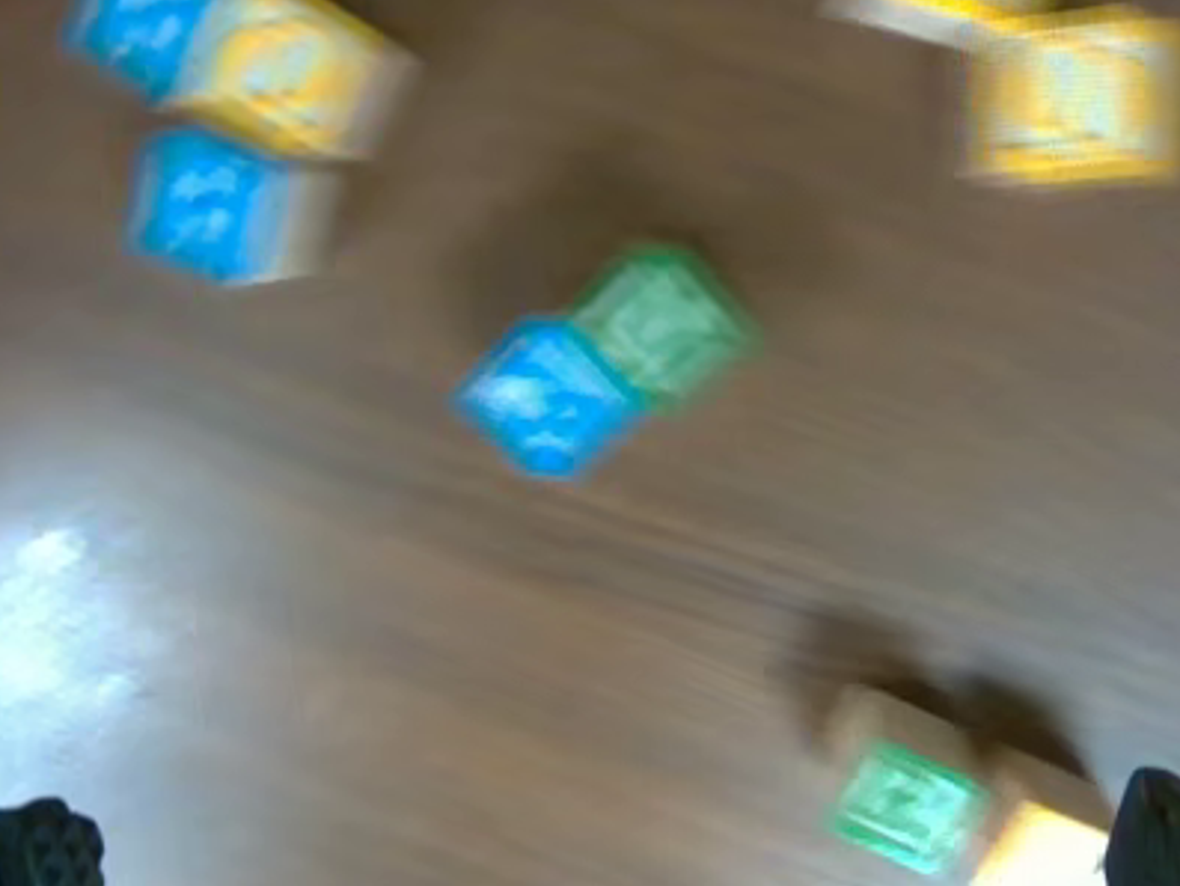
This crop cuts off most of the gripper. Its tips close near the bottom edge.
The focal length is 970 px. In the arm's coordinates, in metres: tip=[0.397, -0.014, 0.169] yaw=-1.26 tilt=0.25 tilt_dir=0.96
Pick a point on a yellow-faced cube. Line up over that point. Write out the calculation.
Yellow-faced cube: pixel (292, 72)
Where the gripper would land: (671, 469)
Offset right in the image ≈ -0.089 m
Offset up in the image ≈ 0.097 m
Image right, in the arm's axes = (cos(yaw), sin(yaw)) = (cos(-1.26), sin(-1.26)) = (0.306, -0.952)
Image up, in the arm's axes = (-sin(yaw), cos(yaw)) = (0.952, 0.306)
Move = offset right × image right + offset up × image up = -0.089 × (0.306, -0.952) + 0.097 × (0.952, 0.306) = (0.065, 0.114) m
Goal = tip + move = (0.397, -0.014) + (0.065, 0.114) = (0.462, 0.100) m
Length of the move = √(0.065² + 0.114²) = 0.131 m
Lined up before moving (within 0.02 m)? 0.131 ≥ 0.02, so no
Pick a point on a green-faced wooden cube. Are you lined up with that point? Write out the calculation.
Green-faced wooden cube: pixel (670, 328)
Where the gripper would land: (671, 469)
Offset right in the image ≈ 0.000 m
Offset up in the image ≈ 0.040 m
Image right, in the arm's axes = (cos(yaw), sin(yaw)) = (cos(-1.26), sin(-1.26)) = (0.306, -0.952)
Image up, in the arm's axes = (-sin(yaw), cos(yaw)) = (0.952, 0.306)
Move = offset right × image right + offset up × image up = 0.000 × (0.306, -0.952) + 0.040 × (0.952, 0.306) = (0.038, 0.012) m
Goal = tip + move = (0.397, -0.014) + (0.038, 0.012) = (0.435, -0.002) m
Length of the move = √(0.038² + 0.012²) = 0.040 m
Lined up (within 0.02 m)? 0.040 ≥ 0.02, so no
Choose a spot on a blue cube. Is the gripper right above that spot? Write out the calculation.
Blue cube: pixel (551, 402)
Where the gripper would land: (671, 469)
Offset right in the image ≈ -0.028 m
Offset up in the image ≈ 0.022 m
Image right, in the arm's axes = (cos(yaw), sin(yaw)) = (cos(-1.26), sin(-1.26)) = (0.306, -0.952)
Image up, in the arm's axes = (-sin(yaw), cos(yaw)) = (0.952, 0.306)
Move = offset right × image right + offset up × image up = -0.028 × (0.306, -0.952) + 0.022 × (0.952, 0.306) = (0.012, 0.033) m
Goal = tip + move = (0.397, -0.014) + (0.012, 0.033) = (0.409, 0.019) m
Length of the move = √(0.012² + 0.033²) = 0.035 m
Lined up (within 0.02 m)? 0.035 ≥ 0.02, so no
